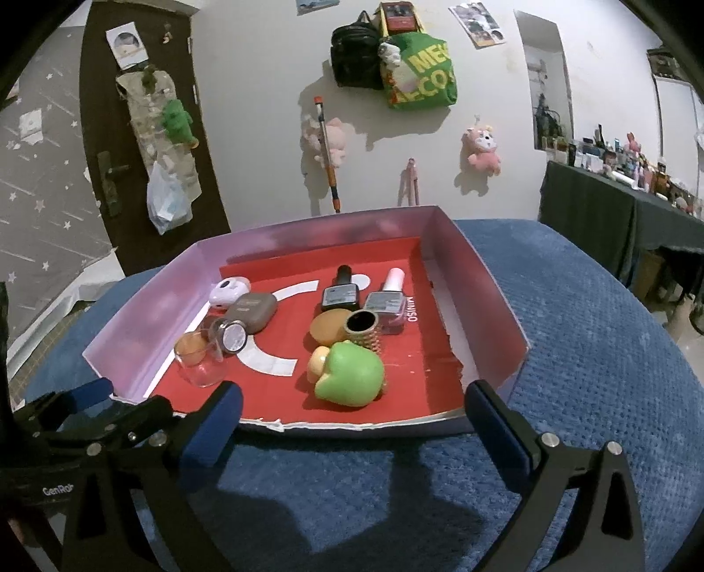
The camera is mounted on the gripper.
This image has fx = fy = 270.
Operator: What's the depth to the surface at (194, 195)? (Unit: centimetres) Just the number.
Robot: 108.5
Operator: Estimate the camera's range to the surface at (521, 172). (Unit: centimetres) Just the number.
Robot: 109.7
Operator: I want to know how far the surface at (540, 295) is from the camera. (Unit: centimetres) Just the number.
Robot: 22.7
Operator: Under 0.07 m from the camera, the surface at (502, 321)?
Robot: nope
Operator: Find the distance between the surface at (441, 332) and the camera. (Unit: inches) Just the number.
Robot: 8.1
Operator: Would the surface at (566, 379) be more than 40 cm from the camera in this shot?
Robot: nope
